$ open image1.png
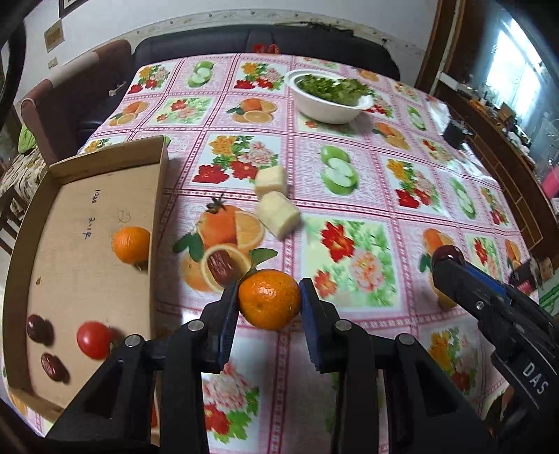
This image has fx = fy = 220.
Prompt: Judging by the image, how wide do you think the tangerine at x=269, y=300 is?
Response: Looks like 3.2 cm.

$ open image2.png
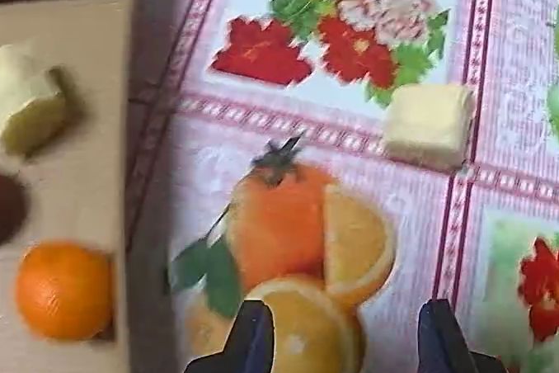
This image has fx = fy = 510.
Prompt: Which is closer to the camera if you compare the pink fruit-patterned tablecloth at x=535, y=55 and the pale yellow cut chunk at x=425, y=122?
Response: The nearer one is the pale yellow cut chunk.

